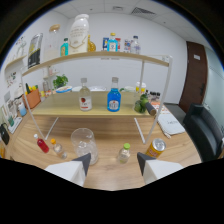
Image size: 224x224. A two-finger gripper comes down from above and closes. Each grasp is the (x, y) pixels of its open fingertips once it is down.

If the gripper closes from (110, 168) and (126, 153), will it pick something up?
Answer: No

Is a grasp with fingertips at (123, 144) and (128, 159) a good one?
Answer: Yes

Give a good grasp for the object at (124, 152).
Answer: [[122, 144], [129, 159]]

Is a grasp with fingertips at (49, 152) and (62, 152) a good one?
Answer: No

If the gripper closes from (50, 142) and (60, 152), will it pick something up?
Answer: Yes

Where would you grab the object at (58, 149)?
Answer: [[51, 150], [62, 144]]

